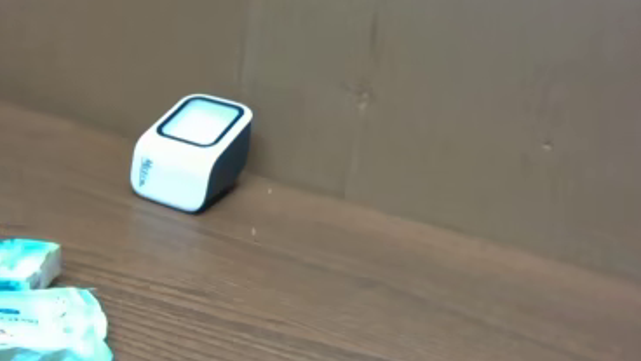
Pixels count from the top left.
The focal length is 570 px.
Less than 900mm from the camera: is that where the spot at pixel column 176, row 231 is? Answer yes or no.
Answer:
Yes
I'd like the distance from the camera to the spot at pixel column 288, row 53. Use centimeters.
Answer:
Approximately 63cm
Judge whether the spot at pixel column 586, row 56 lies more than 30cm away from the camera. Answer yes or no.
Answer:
Yes
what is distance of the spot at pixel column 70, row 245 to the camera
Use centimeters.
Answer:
Approximately 47cm
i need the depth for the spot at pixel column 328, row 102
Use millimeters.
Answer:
Approximately 634mm
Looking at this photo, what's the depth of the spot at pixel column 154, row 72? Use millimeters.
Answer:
Approximately 709mm
